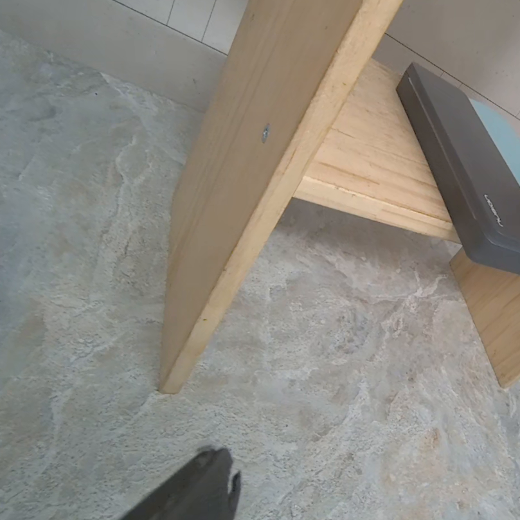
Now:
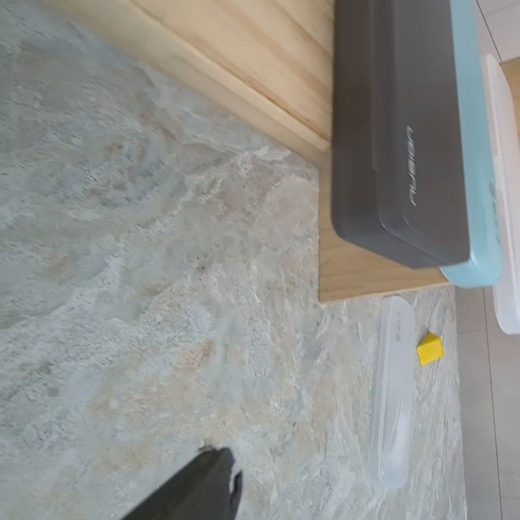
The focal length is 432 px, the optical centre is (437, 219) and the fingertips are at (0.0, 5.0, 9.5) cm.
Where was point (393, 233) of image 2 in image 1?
[499, 245]
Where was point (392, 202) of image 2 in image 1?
[490, 229]
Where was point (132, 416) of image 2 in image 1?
[406, 485]
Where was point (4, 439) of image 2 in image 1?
[344, 502]
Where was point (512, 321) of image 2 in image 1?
out of view
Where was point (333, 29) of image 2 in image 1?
[431, 174]
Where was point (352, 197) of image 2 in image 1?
[471, 239]
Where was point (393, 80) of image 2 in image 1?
[468, 176]
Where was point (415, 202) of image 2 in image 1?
[502, 225]
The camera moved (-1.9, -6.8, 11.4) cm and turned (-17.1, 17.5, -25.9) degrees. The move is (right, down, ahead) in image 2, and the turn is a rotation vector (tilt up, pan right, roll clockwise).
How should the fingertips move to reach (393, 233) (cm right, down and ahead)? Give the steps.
Match in image 1: (499, 245)
Lens distortion: small
With the camera's turn undone = (499, 245) rotated by (17.1, -17.5, 25.9) degrees = (381, 113)
Shift in y = 113 − 233 = -120 px
Pixels from centre = 113 − 219 = -106 px
Depth = (focal length × move down − pixels from centre × move ahead) ÷ shift = (432 × (-6.8) − (-106) × 11.4) ÷ (-120) = (-2937.6 − (-1208.4)) ÷ (-120) = -1729.2 ÷ (-120) = 14.4 cm
Right of the camera = (x − centre x) × depth ÷ focal length = (393 − 437) × 14.4 ÷ 432 = -1.5 cm
Down from the camera = (y − centre y) × depth ÷ focal length = (233 − 219) × 14.4 ÷ 432 = 0.5 cm
Offset = (right, down, depth) − fingertips = (-1.5, 0.5, 14.4) − (0.0, 5.0, 9.5) = (-1.5, -4.5, 4.9) cm
Between the fingers? no
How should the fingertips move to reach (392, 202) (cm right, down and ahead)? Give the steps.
Match in image 1: (490, 229)
Lens distortion: small
With the camera's turn undone = (490, 229) rotated by (17.1, -17.5, 25.9) degrees = (380, 93)
Shift in y = 93 − 202 = -109 px
Pixels from centre = 93 − 219 = -126 px
Depth = (focal length × move down − pixels from centre × move ahead) ÷ shift = (432 × (-6.8) − (-126) × 11.4) ÷ (-109) = (-2937.6 − (-1436.4)) ÷ (-109) = -1501.2 ÷ (-109) = 13.8 cm
Right of the camera = (x − centre x) × depth ÷ focal length = (392 − 437) × 13.8 ÷ 432 = -1.4 cm
Down from the camera = (y − centre y) × depth ÷ focal length = (202 − 219) × 13.8 ÷ 432 = -0.5 cm
Offset = (right, down, depth) − fingertips = (-1.4, -0.5, 13.8) − (0.0, 5.0, 9.5) = (-1.4, -5.5, 4.3) cm
Between the fingers? no
